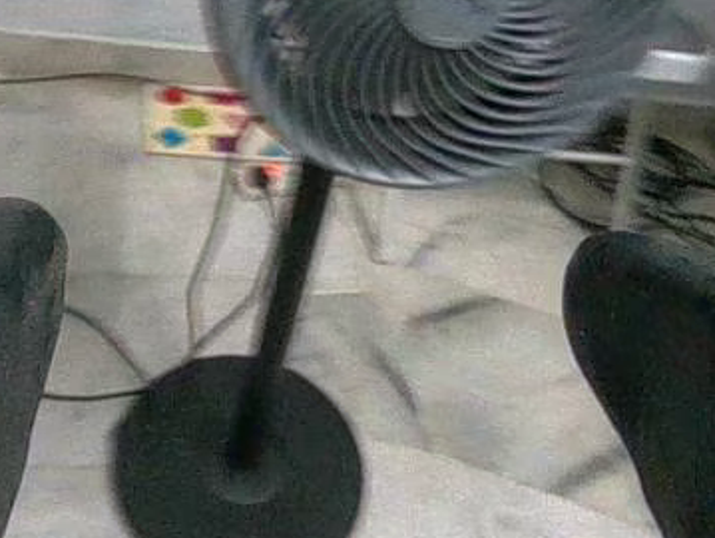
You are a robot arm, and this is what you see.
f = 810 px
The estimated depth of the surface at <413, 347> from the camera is 44.5 in.
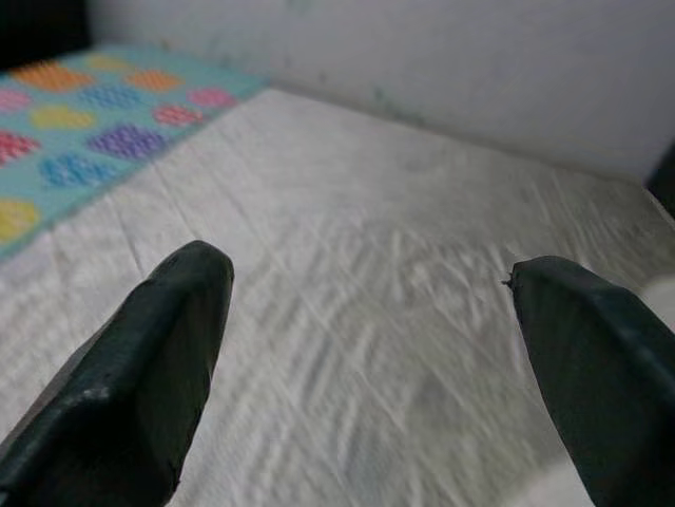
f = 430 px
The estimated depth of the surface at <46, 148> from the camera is 32.5 in.
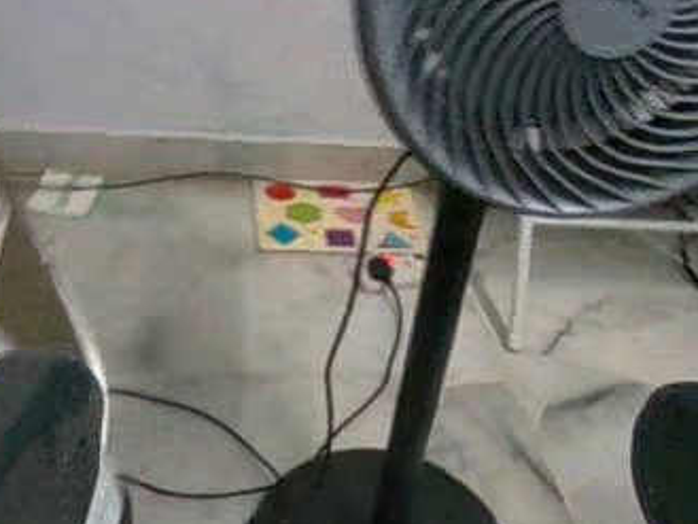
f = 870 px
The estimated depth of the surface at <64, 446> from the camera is 3.4 in.
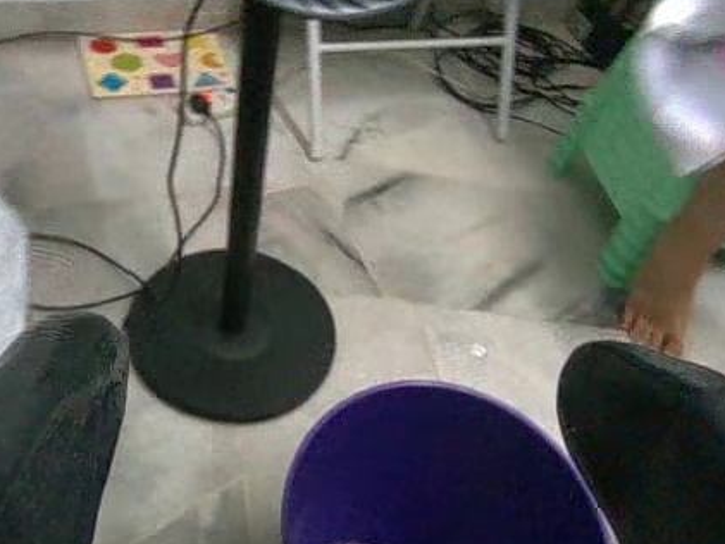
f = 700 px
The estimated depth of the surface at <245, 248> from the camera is 32.7 in.
